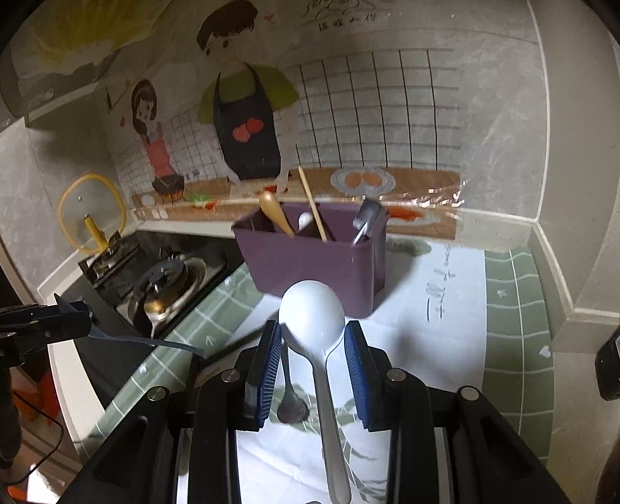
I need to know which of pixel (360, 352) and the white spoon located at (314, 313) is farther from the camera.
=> white spoon located at (314, 313)
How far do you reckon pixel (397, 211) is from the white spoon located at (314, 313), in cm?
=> 32.7
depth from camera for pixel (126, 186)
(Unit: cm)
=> 85.7
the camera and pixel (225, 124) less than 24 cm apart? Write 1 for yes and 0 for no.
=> 0
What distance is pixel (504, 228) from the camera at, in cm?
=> 30.5
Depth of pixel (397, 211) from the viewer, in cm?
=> 39.8
